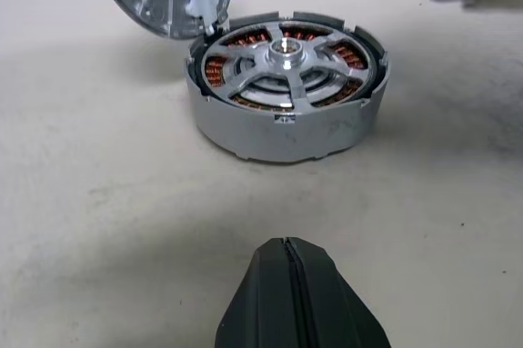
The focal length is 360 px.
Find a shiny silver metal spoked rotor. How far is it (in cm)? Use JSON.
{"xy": [286, 59], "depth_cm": 16.8}
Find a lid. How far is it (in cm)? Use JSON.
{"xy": [173, 18], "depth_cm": 17.3}
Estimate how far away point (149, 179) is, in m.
0.16
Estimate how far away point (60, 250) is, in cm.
13.5
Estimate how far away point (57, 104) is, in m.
0.20
